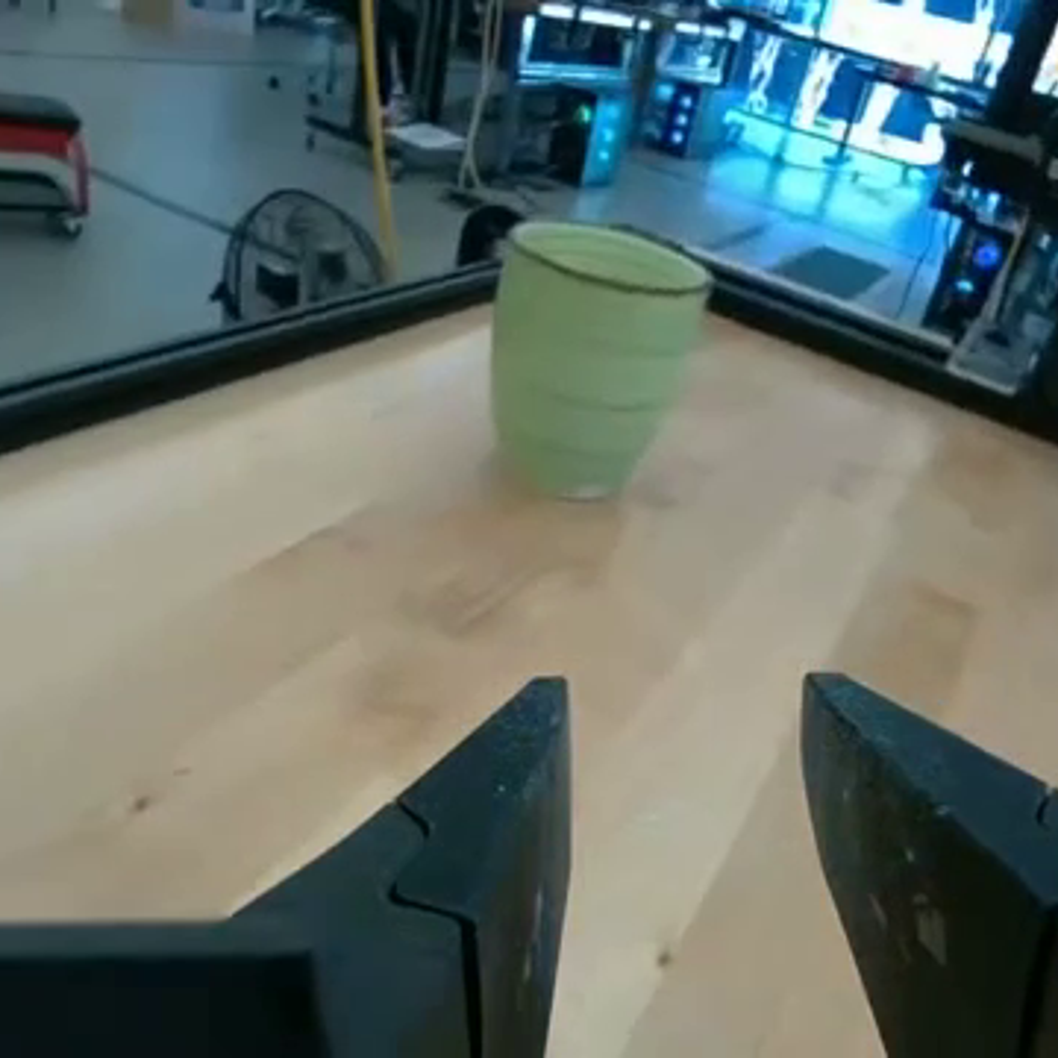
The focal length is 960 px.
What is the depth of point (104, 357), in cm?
40.2
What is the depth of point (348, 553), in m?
0.35
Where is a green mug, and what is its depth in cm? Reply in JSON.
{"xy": [601, 298], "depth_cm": 36.7}
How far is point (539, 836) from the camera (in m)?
0.08
